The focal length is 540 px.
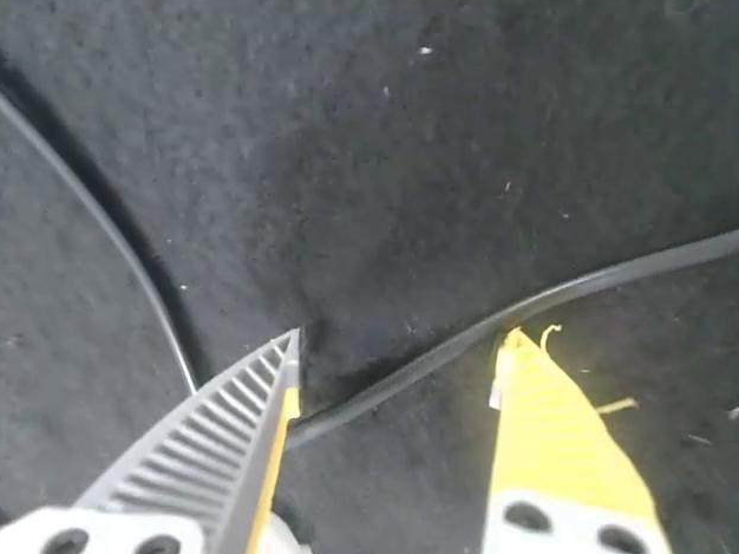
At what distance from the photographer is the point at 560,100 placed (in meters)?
0.106

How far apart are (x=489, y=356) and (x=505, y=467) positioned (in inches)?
1.61

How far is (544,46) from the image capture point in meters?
0.103

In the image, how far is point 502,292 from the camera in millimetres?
119

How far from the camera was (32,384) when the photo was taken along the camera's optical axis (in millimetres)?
134

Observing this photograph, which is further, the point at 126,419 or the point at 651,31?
the point at 126,419

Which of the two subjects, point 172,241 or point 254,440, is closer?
point 254,440

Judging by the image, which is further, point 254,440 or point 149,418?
point 149,418

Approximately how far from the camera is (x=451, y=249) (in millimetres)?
116

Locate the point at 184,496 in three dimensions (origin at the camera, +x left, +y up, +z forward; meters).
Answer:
(0.027, -0.032, 0.078)

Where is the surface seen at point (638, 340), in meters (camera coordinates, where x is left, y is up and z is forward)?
(-0.059, -0.014, 0.121)

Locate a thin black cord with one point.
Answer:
[106, 226]

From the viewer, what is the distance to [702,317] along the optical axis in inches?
4.65

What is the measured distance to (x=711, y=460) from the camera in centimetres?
13.0

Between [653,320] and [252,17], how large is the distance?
4.13 inches

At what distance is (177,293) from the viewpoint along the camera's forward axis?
12.3 centimetres

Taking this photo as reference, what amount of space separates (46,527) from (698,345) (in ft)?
0.413
